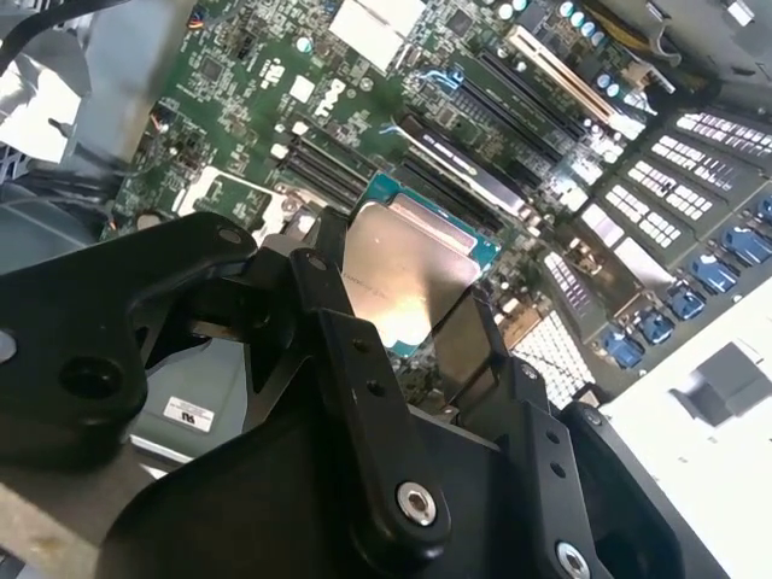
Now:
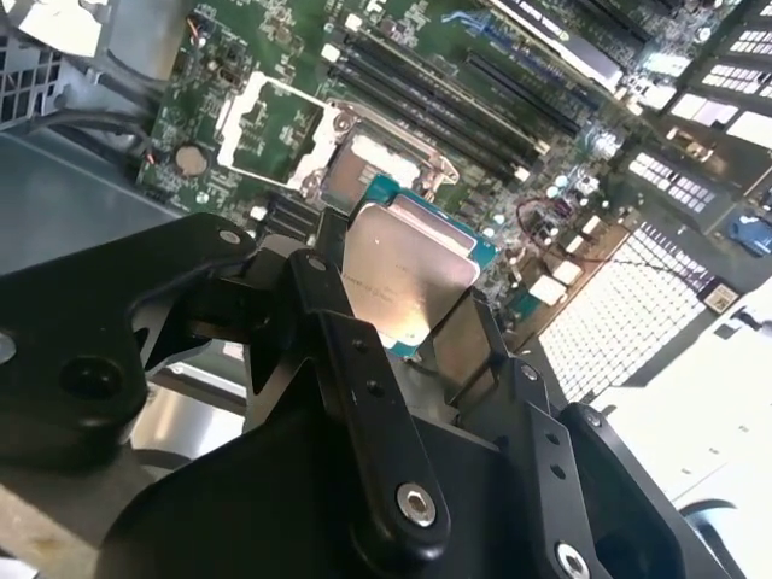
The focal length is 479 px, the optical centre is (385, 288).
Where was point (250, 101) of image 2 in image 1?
[204, 187]
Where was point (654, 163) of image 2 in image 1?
[561, 263]
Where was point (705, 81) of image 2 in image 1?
[607, 197]
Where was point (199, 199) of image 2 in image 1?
hidden
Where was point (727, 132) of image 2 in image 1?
[614, 251]
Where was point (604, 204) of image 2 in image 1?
[523, 289]
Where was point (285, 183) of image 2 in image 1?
hidden
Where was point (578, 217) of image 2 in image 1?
[501, 296]
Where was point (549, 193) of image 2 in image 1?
hidden
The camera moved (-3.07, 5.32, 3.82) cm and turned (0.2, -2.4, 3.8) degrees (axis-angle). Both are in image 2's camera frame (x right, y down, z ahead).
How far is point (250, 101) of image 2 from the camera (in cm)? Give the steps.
In image 1: (204, 187)
Lens distortion: small
With the camera's turn undone = (204, 187) rotated by (-0.2, 2.4, -3.8) degrees = (221, 202)
Parallax in y = 202 - 101 = 101 px
Pixels from centre = 202 - 288 = -86 px
Depth = (focal length * move down - pixels from centre * move ahead) / parallax = (479 * 5.32 - (-86) * 3.82) / 101 = (2548.28 - (-328.52)) / 101 = 2876.8 / 101 = 28.5 cm
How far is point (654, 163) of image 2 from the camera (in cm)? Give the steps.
In image 1: (561, 263)
Lens distortion: small
With the camera's turn undone = (561, 263) rotated by (-0.2, 2.4, -3.8) degrees = (582, 252)
Parallax in y = 252 - 163 = 89 px
Pixels from centre = 252 - 288 = -36 px
Depth = (focal length * move down - pixels from centre * move ahead) / parallax = (479 * 5.32 - (-36) * 3.82) / 89 = (2548.28 - (-137.52)) / 89 = 2685.8 / 89 = 30.2 cm
